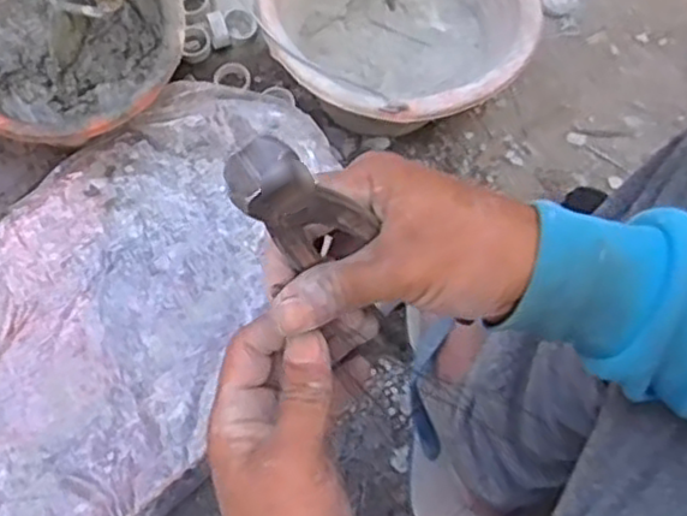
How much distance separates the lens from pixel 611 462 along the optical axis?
1.396 feet

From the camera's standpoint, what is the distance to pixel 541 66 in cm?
93.7

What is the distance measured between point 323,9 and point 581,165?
332 millimetres

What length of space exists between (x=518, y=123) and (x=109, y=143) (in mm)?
458

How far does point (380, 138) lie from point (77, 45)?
344 millimetres

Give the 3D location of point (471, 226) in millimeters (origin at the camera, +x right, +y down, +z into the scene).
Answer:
(51, -14, 334)

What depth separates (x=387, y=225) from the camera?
338 millimetres

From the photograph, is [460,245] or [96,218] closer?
[460,245]

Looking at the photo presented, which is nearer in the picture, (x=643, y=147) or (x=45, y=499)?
(x=45, y=499)

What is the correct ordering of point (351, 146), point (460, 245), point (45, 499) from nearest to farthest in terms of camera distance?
1. point (460, 245)
2. point (45, 499)
3. point (351, 146)

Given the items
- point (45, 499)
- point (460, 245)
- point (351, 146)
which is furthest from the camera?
point (351, 146)

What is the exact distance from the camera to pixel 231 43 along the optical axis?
903mm

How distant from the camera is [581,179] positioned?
2.956ft

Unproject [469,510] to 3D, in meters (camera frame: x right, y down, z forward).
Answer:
(0.111, 0.230, 0.781)

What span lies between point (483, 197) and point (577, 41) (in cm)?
68.1

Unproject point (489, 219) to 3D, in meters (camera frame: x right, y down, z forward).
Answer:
(0.058, -0.017, 0.335)

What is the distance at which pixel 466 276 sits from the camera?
0.335m

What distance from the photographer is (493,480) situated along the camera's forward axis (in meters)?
0.702

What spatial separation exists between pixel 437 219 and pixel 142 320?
489 mm

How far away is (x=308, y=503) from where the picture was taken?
12.88 inches

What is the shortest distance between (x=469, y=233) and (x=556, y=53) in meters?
0.678

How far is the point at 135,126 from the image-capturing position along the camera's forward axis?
2.612 ft

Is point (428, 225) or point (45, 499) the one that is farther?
point (45, 499)
